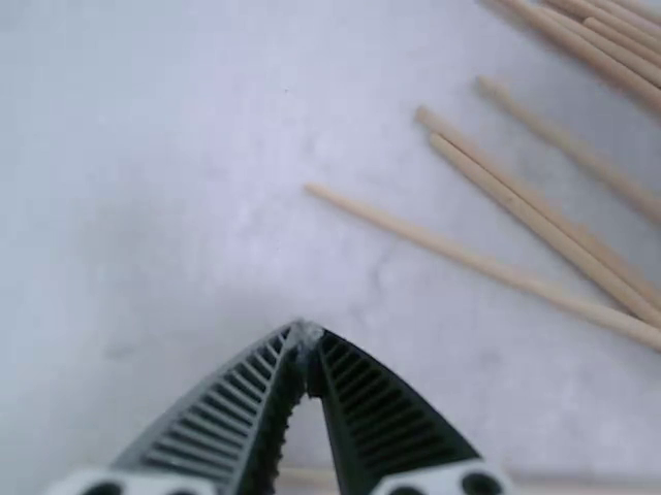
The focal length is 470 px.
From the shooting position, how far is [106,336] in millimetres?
169

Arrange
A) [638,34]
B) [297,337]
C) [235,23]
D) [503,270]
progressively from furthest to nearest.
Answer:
[235,23] → [638,34] → [503,270] → [297,337]

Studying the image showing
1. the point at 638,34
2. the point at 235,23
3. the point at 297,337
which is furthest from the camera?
the point at 235,23

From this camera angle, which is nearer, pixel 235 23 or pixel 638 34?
pixel 638 34

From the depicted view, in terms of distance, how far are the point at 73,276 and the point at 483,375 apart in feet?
0.502

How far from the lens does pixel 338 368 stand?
4.47 inches

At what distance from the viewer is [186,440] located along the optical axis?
0.087m

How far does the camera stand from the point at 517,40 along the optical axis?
7.68 inches

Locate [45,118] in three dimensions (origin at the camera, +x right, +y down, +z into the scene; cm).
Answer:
(-13.2, -6.0, 21.6)

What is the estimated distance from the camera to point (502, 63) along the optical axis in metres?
0.192

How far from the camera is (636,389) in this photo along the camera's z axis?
14.0 centimetres

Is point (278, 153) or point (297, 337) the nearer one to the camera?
point (297, 337)

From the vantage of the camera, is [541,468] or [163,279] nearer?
[541,468]

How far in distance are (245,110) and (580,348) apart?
0.156 metres

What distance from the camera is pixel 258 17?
223 millimetres

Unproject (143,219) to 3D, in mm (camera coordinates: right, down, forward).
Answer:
(-75, -12, 186)

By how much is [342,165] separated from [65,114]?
13.3cm

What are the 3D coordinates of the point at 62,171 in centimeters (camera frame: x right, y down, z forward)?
(-11.6, -3.3, 20.2)

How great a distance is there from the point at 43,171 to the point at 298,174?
11.3cm

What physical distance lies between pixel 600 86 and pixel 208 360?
0.589ft

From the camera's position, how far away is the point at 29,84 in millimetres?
227

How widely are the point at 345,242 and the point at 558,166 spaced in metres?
0.082

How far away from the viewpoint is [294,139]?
19.1cm
